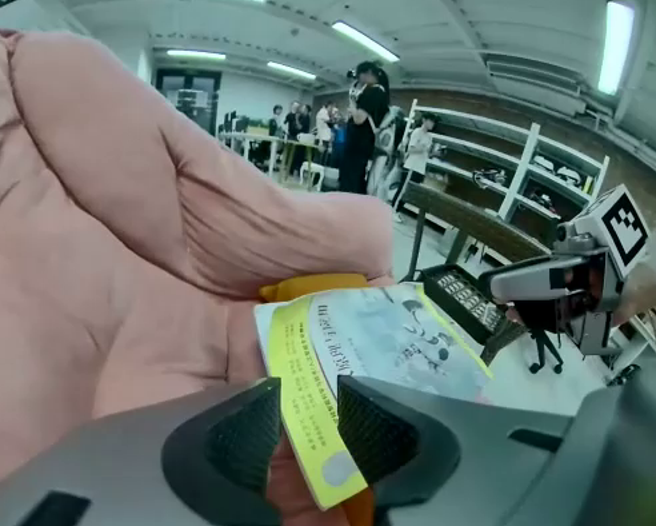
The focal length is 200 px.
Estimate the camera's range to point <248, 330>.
~10.1 inches
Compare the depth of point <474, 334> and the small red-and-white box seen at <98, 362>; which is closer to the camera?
No small red-and-white box in view, so I can't say.
